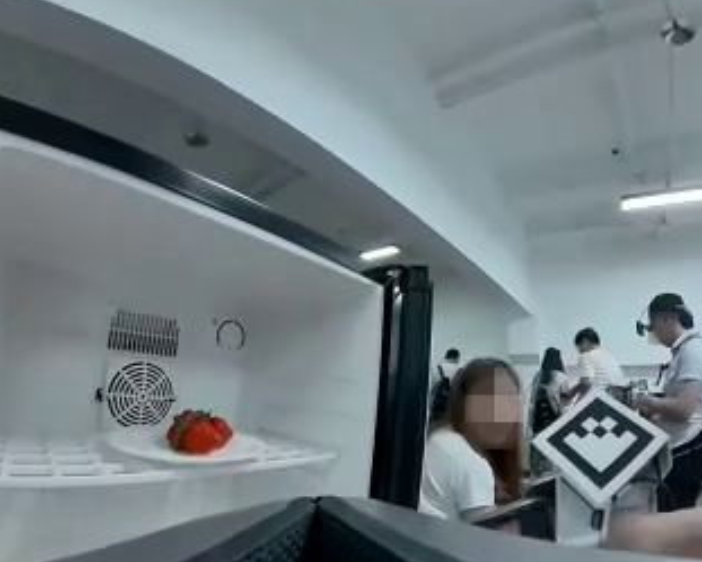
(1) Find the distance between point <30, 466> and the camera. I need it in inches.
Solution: about 5.9 inches
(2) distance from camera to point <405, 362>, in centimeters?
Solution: about 36.3 centimeters
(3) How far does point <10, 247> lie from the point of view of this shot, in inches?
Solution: about 8.6 inches
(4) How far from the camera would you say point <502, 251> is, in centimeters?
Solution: about 340.2 centimeters
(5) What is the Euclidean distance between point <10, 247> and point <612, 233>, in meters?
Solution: about 5.092 meters
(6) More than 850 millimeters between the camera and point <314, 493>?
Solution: no
